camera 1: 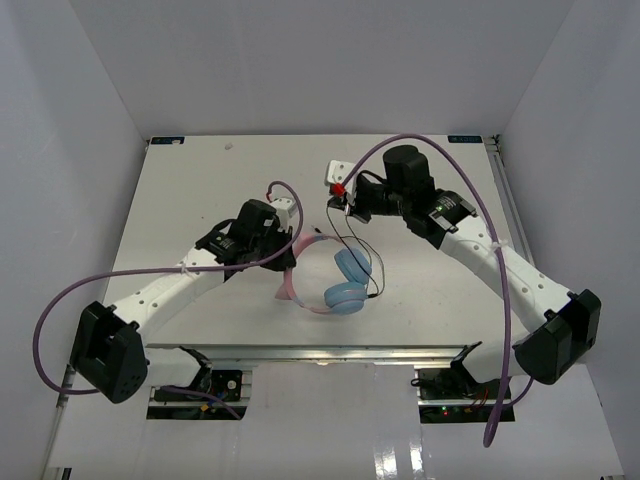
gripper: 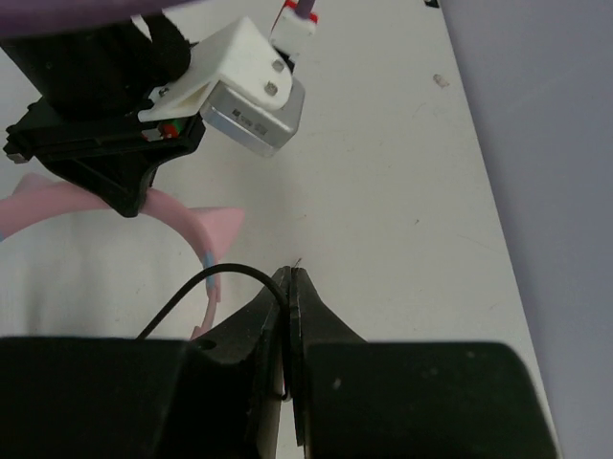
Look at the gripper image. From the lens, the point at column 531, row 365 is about 55.7 centimeters away.
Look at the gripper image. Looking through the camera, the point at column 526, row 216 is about 58.3 centimeters away.
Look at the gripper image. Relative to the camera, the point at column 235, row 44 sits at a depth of 16.2 centimeters.
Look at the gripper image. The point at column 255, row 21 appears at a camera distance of 51.5 centimeters.
